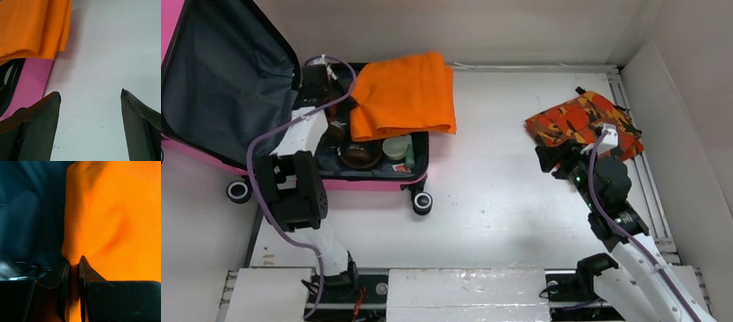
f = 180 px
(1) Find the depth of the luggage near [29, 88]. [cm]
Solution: About 45.4 centimetres.
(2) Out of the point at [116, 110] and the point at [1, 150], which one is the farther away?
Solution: the point at [116, 110]
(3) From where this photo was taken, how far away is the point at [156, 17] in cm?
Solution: 39.5 centimetres.
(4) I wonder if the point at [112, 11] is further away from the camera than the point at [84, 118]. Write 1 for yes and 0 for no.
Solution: 1
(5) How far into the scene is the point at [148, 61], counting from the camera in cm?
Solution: Somewhere near 36.5 centimetres.
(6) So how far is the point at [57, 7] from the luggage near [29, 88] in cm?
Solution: 20.6 centimetres or so.
